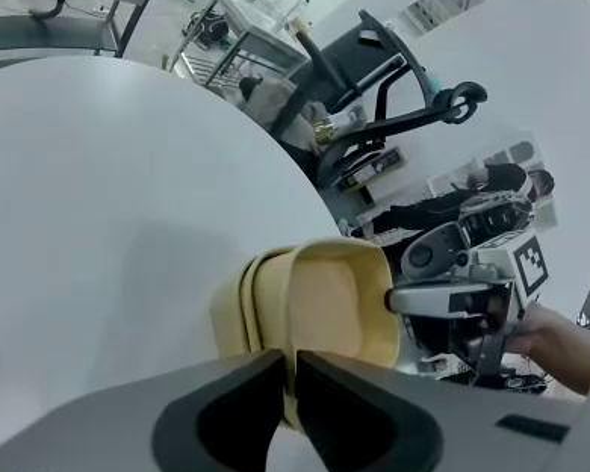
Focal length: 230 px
less depth (the tan containers at <312, 303> vs pixel <138, 332>) = Pixel <138, 332>.
line length pixel <238, 97> to pixel <209, 298> = 184.2 cm.
measured distance pixel <138, 332> to pixel <226, 257> = 9.6 cm.
nearer of pixel <238, 97> and pixel <189, 280> = Pixel <189, 280>.
viewer distance to pixel <251, 46> = 116.8 cm.
pixel <209, 298> z-depth = 17.5 cm.
the tan containers at <312, 303> → pixel <251, 46> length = 159.7 cm.
